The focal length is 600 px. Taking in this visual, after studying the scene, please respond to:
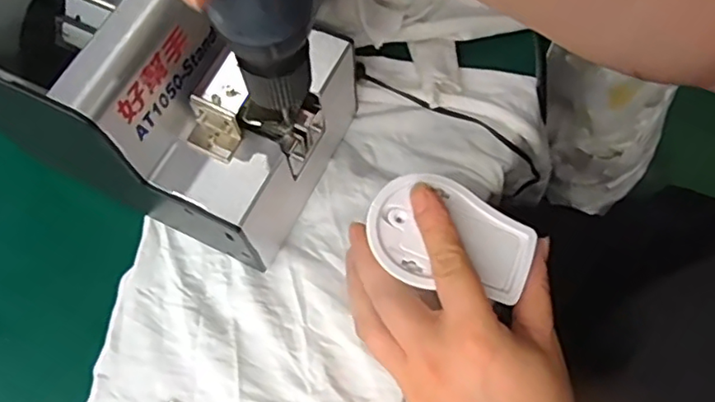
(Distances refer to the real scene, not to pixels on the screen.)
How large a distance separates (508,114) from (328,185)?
5.05 inches

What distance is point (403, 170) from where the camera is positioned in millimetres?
387

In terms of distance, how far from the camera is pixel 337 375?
0.343 meters

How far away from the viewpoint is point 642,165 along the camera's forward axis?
3.348 ft

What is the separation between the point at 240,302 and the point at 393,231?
10.6 centimetres

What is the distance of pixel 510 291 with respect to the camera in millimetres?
315

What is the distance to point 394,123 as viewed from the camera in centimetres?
40.1

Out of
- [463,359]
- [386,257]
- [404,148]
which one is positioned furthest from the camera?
[404,148]

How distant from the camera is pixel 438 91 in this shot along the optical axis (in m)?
0.396

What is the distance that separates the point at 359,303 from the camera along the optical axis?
325 millimetres

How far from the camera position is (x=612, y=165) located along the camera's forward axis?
1.000m

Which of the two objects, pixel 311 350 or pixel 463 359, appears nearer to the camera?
pixel 463 359

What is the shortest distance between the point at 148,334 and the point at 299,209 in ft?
0.380

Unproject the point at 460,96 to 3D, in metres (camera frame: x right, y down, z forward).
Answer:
(0.067, -0.068, 0.395)

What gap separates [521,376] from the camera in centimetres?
27.8

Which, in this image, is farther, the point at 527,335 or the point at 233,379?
the point at 233,379

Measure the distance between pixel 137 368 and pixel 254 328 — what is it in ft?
0.230

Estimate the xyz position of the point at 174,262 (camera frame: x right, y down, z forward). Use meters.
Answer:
(-0.113, 0.038, 0.371)

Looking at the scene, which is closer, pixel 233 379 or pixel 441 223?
pixel 441 223

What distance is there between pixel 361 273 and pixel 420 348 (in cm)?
5.3

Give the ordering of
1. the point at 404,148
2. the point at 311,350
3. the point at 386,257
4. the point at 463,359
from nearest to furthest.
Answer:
the point at 463,359
the point at 386,257
the point at 311,350
the point at 404,148

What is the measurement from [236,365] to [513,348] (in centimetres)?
15.6

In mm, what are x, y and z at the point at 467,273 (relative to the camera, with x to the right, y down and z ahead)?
(54, 36, 294)
